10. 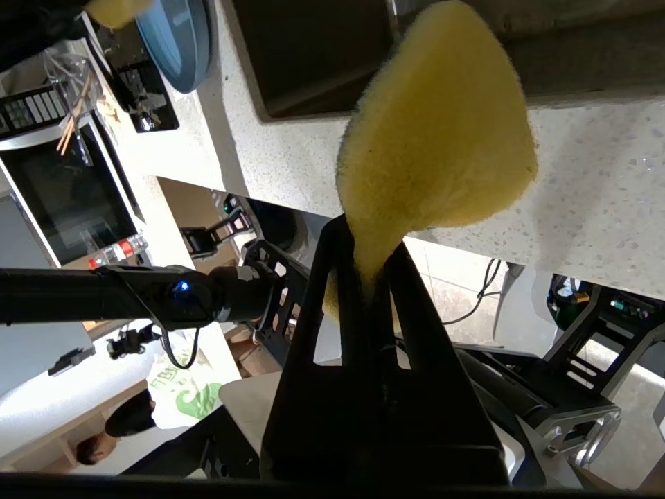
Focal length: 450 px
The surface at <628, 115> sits 200 millimeters from the camera.
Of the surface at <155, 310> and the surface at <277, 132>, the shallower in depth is the surface at <277, 132>.
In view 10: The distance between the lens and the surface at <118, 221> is 1385 millimeters.
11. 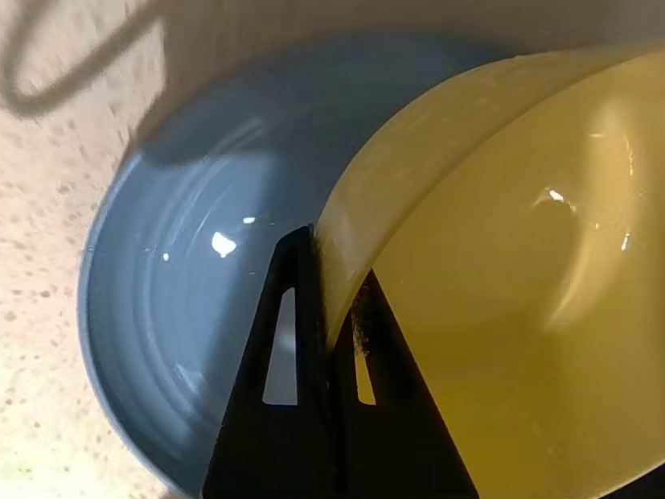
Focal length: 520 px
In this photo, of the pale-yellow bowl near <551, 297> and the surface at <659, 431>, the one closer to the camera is the surface at <659, 431>.
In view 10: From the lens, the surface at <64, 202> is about 1275 millimeters away.
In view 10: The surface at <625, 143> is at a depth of 206 millimeters.
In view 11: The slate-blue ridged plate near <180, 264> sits 191 millimeters from the camera.
